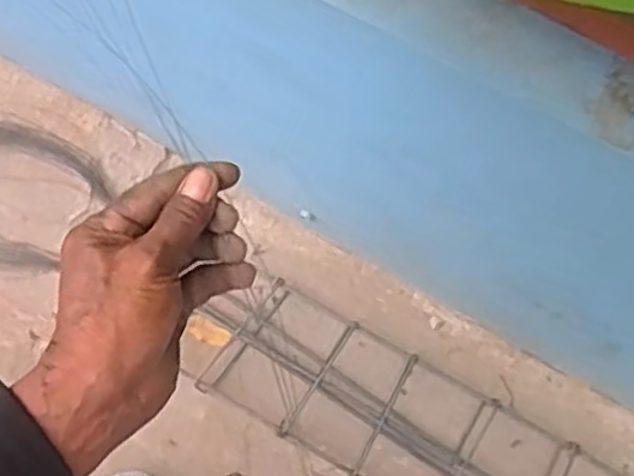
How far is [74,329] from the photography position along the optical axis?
0.368 metres

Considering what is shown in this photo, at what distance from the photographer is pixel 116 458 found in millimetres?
1328

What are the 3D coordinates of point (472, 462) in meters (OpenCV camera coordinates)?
(0.260, 0.378, 1.369)

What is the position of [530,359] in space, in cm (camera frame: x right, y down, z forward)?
(37.3, 21.4, 144.2)

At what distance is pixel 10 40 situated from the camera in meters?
1.458

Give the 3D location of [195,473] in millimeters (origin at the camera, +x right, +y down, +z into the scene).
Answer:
(-207, 399, 1341)

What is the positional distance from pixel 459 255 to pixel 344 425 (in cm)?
36.4

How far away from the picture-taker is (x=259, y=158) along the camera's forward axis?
1486 mm

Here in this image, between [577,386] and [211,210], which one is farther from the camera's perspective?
[577,386]

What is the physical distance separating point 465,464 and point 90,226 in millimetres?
1054

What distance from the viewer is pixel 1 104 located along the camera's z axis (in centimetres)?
145.6

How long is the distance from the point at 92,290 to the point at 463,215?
3.721 ft

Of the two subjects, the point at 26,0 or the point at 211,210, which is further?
the point at 26,0

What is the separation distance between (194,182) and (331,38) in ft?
3.381

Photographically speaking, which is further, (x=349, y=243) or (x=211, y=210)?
(x=349, y=243)

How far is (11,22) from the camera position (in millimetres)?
1448

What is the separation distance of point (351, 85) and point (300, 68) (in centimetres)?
9.7

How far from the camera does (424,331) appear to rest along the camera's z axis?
1412 mm

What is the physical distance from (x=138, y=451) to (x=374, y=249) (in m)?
0.543

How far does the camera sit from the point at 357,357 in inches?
55.26

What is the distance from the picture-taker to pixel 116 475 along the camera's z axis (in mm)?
1266
